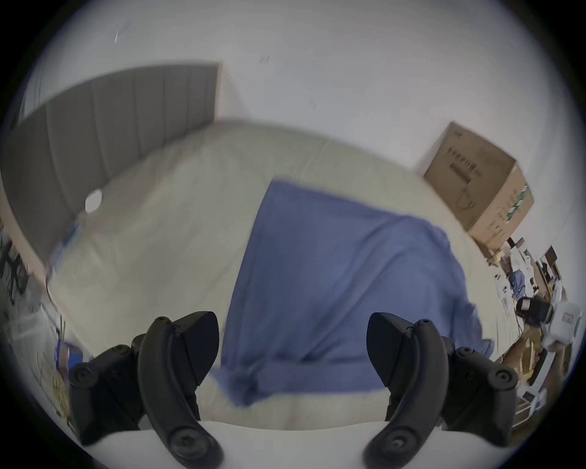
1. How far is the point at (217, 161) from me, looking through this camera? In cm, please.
I'd estimate 46.9 cm.
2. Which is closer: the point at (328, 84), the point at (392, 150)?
It looks like the point at (328, 84) is nearer.
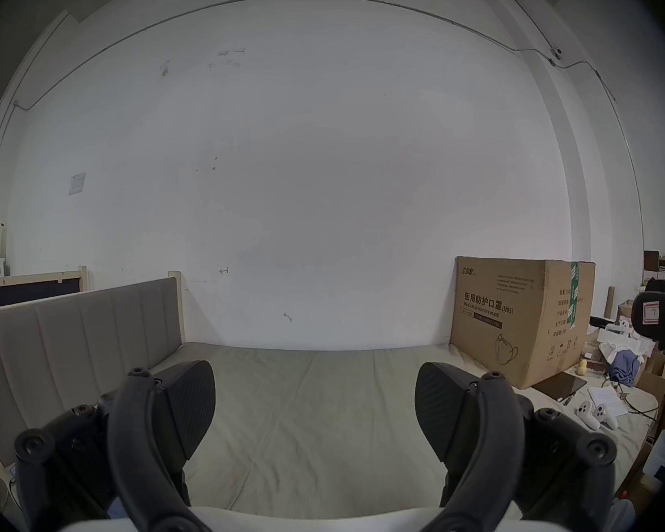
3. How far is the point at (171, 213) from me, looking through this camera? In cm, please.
I'd estimate 103.7 cm.
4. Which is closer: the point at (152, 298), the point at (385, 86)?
It looks like the point at (152, 298) is nearer.
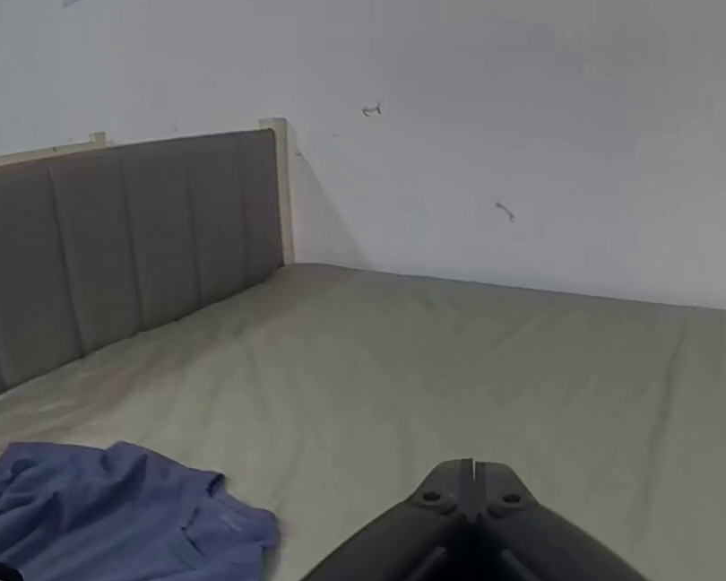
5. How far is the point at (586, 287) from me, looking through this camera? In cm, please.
I'd estimate 103.0 cm.
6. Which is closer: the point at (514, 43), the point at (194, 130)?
It looks like the point at (514, 43) is nearer.
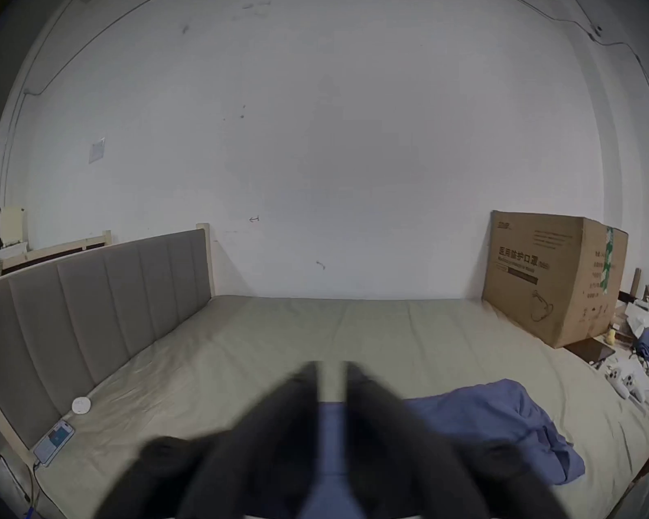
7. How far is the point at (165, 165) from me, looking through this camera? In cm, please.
I'd estimate 106.5 cm.
